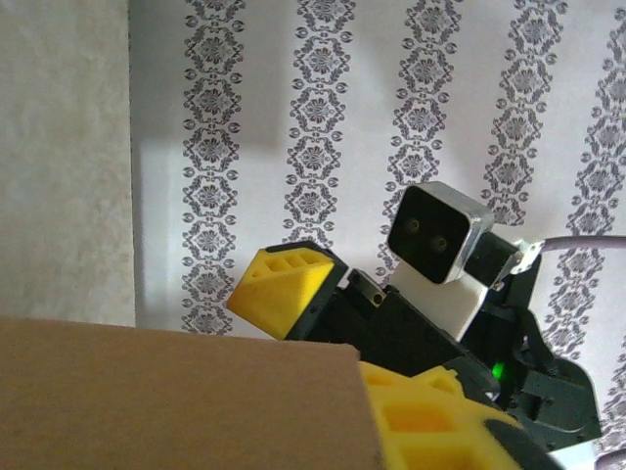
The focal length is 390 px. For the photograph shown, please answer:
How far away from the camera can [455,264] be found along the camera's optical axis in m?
0.188

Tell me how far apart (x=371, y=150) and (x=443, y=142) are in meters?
0.098

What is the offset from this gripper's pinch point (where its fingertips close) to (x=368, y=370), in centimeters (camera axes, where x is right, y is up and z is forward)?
(1.2, 0.6, -1.1)

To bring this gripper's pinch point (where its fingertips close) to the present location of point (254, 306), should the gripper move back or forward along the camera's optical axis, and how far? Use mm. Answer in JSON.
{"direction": "forward", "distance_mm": 105}

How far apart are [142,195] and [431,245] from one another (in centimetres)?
40.9

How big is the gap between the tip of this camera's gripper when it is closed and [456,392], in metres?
0.085

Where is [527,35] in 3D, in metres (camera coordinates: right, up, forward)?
(0.283, 0.259, 0.486)

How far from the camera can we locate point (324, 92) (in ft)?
1.587

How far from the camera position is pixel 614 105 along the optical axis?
516 mm

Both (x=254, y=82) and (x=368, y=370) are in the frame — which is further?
(x=254, y=82)

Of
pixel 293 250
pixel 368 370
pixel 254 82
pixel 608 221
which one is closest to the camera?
pixel 368 370

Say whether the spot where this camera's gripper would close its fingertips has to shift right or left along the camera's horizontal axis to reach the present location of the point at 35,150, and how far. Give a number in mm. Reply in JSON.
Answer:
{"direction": "left", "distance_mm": 176}

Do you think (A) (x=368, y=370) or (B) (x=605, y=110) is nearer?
(A) (x=368, y=370)

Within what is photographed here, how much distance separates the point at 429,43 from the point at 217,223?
35.5 cm

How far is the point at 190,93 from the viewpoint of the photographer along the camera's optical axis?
1.548 feet

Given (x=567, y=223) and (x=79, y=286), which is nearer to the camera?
(x=79, y=286)

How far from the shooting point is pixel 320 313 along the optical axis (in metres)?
0.235

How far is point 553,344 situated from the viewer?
1.897ft

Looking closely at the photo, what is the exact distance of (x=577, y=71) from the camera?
50.1 cm

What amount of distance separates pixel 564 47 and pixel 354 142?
299 millimetres

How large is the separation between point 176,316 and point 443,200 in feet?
1.451

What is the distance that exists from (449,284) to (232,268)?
36.8 centimetres

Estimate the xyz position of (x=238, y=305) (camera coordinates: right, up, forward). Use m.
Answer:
(-0.034, -0.033, 0.191)

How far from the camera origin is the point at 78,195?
303mm

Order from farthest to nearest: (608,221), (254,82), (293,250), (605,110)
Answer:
1. (608,221)
2. (605,110)
3. (254,82)
4. (293,250)

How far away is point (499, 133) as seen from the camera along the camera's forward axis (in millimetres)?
511

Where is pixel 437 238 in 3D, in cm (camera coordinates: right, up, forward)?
(6.6, 0.0, 19.2)
